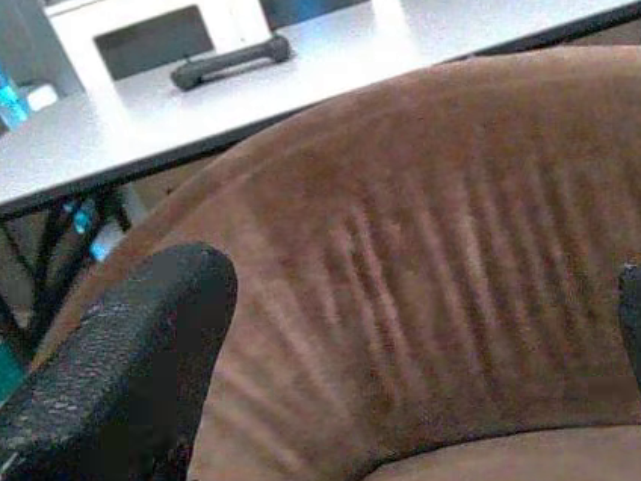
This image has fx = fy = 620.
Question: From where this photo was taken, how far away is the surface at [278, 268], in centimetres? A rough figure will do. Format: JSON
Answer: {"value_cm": 59}

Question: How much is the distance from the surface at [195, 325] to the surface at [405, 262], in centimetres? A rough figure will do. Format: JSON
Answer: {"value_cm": 51}

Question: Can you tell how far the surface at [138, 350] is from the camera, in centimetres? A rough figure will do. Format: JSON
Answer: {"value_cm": 7}

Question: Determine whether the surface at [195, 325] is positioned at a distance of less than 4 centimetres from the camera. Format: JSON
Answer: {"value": false}

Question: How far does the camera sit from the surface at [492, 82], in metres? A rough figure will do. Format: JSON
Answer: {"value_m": 0.58}

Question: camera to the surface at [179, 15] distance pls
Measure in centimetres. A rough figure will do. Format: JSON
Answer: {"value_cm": 123}

